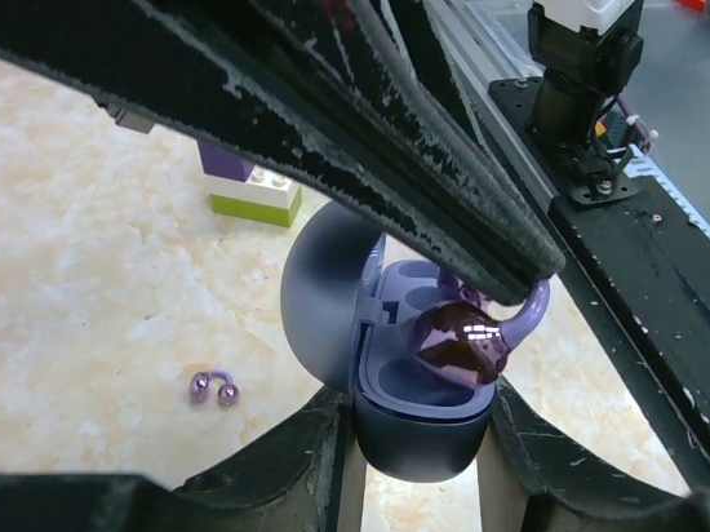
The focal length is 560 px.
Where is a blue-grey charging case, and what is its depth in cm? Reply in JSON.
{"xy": [355, 302], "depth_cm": 10.4}
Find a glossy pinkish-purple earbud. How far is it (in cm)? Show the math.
Pixel: (465, 342)
Edge pixels: (413, 354), (532, 329)
Size in the image = √((532 − 413)² + (354 − 329)²) = 122 px
True size ≈ 2.1 cm
Distance = focal length × true size / size in the image = 560 × 2.1 / 122 = 9.6 cm
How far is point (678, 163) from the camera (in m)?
0.555
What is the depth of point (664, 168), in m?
0.547
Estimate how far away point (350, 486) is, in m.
0.120
